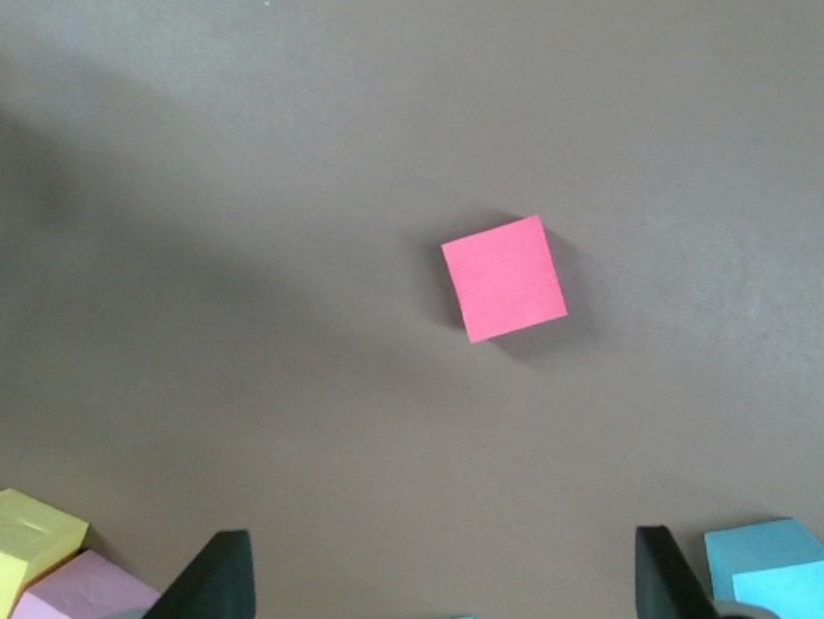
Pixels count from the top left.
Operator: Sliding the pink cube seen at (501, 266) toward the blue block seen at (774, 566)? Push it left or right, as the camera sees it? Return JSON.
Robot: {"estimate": "right"}
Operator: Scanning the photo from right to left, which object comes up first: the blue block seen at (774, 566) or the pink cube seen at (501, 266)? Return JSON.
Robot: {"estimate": "the blue block"}
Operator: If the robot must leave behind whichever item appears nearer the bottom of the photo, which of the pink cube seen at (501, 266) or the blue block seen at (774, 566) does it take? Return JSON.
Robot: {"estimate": "the pink cube"}
